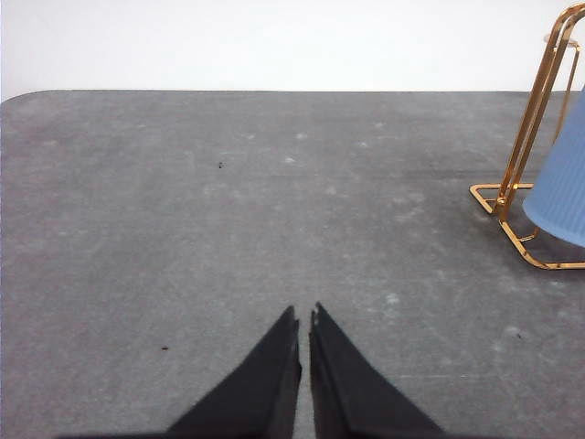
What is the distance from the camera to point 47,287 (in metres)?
0.297

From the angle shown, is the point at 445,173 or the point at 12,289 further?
the point at 445,173

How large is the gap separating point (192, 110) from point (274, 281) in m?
0.405

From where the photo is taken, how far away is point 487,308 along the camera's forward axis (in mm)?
286

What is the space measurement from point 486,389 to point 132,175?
1.252ft

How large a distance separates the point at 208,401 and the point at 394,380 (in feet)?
0.602

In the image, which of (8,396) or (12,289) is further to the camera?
(12,289)

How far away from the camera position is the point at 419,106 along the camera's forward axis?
64.8 cm

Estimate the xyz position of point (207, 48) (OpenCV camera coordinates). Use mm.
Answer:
(-156, -273, 667)

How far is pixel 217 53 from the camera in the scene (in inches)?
26.47

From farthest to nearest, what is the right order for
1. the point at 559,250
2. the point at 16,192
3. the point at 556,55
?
1. the point at 16,192
2. the point at 559,250
3. the point at 556,55

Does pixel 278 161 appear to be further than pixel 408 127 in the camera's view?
No

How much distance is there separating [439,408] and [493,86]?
0.645 meters

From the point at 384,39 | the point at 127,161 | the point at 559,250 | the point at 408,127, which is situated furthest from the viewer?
the point at 384,39

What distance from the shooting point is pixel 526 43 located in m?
0.679

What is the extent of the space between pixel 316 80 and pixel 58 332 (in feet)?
1.845

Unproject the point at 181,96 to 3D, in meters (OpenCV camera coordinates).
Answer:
(-0.199, -0.198, 0.674)

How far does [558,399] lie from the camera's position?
0.228 meters

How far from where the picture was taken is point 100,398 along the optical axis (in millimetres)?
226

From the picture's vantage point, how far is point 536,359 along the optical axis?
0.822 ft

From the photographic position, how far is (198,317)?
275 millimetres

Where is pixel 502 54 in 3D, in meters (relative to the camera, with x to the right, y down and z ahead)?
(0.325, -0.271, 0.687)

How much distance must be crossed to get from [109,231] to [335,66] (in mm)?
478
